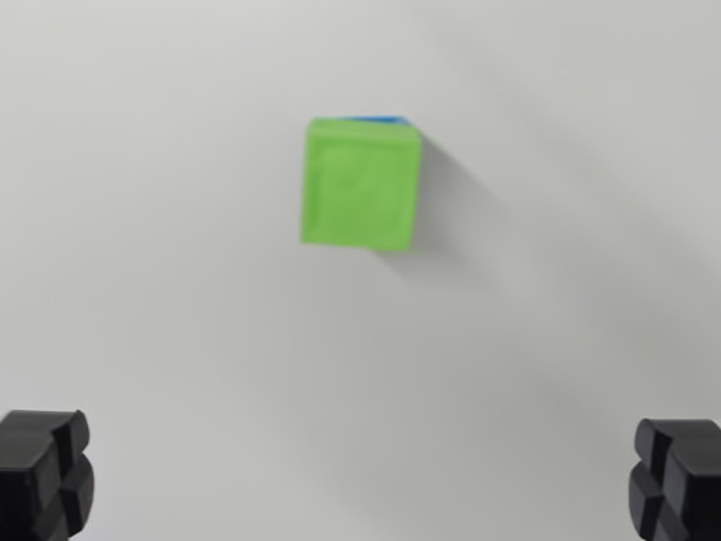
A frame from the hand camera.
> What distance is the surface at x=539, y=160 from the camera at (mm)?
approximately 419 mm
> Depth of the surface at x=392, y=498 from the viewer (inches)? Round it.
approximately 19 in
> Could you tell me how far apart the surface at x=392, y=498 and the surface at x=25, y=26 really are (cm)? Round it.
approximately 38 cm
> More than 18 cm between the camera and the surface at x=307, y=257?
yes
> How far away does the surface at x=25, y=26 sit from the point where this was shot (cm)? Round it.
approximately 40 cm
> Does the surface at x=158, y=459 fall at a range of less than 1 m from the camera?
yes
